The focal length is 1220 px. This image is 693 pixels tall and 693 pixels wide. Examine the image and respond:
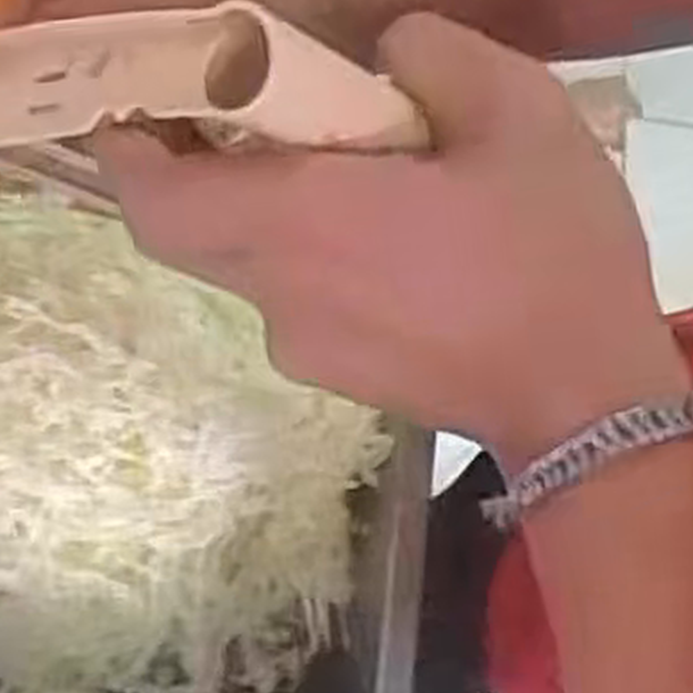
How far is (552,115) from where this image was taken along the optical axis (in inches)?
11.64

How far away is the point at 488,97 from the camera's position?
29.6cm

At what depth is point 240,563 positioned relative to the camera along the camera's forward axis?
50.5 cm

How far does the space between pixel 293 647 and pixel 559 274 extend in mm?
262

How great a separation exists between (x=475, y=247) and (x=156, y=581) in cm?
23.4

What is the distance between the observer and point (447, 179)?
0.970 ft

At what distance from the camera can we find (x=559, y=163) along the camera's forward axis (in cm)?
29.7

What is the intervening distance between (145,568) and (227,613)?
0.051 m

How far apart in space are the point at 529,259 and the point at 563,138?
29mm

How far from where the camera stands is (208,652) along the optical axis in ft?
1.634

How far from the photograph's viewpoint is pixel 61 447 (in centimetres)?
45.7

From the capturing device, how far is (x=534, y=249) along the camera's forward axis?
0.297 meters

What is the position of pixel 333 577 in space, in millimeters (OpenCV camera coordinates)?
(-6, 93, 489)

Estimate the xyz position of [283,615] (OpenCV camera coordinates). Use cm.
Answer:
(-2.7, 11.2, 50.6)

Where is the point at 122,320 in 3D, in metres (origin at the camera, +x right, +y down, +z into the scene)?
(-0.087, -0.010, 0.470)

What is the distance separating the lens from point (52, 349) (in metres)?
0.462

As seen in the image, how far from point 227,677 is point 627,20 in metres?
0.291
